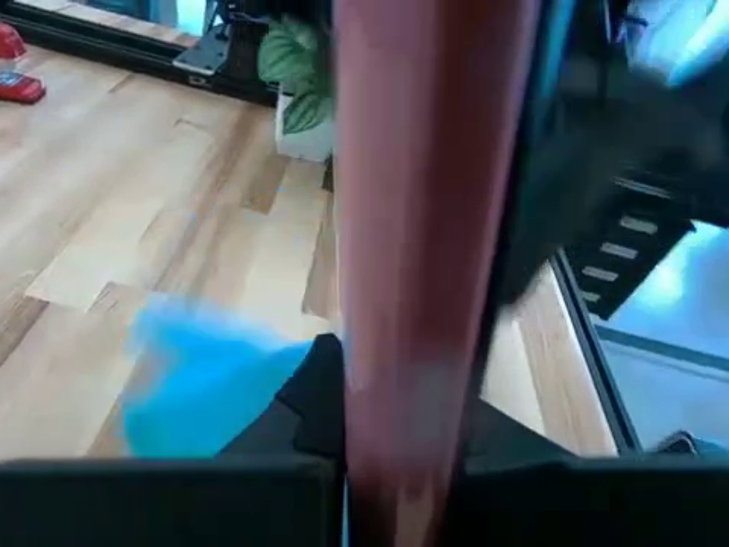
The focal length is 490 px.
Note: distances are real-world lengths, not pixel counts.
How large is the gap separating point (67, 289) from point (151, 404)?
109 mm

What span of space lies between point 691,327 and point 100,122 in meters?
2.196

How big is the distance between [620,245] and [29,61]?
76.1 cm

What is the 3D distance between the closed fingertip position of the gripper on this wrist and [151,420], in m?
0.196

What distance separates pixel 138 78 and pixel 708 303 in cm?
238.1

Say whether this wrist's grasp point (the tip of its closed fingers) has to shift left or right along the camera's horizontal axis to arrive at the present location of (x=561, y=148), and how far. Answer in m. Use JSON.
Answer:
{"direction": "right", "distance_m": 0.063}

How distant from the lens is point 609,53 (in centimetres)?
16.0

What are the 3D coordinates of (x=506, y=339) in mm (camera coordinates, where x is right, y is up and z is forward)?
(110, -52, 396)

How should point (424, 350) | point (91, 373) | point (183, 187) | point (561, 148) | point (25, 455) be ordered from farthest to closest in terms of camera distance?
point (183, 187) → point (91, 373) → point (25, 455) → point (561, 148) → point (424, 350)

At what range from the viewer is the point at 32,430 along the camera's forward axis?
0.771 ft

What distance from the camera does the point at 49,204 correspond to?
1.186 feet

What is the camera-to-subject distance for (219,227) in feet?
1.306

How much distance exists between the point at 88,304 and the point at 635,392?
1.745 metres

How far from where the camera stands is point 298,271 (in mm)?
386

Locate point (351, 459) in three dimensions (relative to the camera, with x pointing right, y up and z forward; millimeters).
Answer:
(-2, -23, 61)

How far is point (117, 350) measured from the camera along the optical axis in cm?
28.5

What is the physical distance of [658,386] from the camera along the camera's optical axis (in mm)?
1702

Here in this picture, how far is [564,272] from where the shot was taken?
489 mm

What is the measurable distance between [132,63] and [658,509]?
66.1 cm

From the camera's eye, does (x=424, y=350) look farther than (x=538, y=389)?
No

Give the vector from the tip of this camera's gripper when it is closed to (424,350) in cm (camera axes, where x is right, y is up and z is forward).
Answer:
(0.6, 1.2, -5.7)

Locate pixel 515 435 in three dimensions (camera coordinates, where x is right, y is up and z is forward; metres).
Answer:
(0.020, -0.021, 0.067)

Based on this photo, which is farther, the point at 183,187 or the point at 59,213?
the point at 183,187

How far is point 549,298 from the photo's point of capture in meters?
0.455

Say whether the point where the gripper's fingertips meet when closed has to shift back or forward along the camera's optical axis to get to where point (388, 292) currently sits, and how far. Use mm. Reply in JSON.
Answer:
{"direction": "back", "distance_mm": 59}

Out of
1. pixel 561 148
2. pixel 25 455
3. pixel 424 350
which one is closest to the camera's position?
pixel 424 350

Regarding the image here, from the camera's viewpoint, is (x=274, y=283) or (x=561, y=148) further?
(x=274, y=283)
